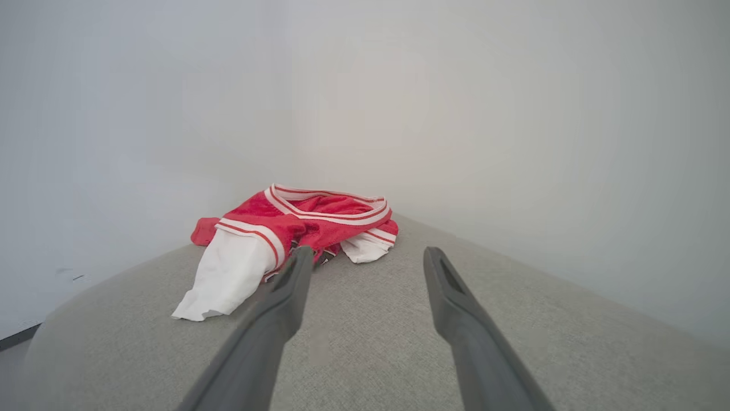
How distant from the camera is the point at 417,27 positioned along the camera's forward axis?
0.549 meters

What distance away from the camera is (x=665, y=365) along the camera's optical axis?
0.766 feet

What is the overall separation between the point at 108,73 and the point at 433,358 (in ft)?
2.900

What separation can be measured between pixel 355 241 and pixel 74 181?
0.757 meters

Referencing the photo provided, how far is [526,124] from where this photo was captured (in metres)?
0.467

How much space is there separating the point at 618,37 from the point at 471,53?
206 mm

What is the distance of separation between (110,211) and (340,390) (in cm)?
84.8

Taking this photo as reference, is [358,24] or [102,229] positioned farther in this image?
[102,229]

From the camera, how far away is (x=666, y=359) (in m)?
0.240

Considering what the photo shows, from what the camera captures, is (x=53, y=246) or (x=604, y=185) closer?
(x=604, y=185)

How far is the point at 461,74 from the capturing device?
517 mm

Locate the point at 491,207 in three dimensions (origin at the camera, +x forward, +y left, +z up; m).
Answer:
(0.542, -0.246, -0.003)

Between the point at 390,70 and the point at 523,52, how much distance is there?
0.878ft

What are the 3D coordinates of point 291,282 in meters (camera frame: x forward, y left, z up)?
(0.089, 0.022, -0.024)

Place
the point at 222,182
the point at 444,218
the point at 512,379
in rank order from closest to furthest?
the point at 512,379, the point at 444,218, the point at 222,182

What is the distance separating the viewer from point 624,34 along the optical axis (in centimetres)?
35.7

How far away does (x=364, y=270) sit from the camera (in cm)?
34.6

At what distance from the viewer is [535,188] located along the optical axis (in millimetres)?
481

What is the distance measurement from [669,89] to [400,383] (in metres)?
0.478

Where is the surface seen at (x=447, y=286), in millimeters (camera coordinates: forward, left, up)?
(90, -27, -25)

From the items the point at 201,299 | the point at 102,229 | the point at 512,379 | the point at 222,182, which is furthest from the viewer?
the point at 222,182

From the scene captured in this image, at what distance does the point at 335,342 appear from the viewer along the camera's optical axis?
0.256 m

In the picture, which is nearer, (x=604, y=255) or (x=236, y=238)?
(x=236, y=238)
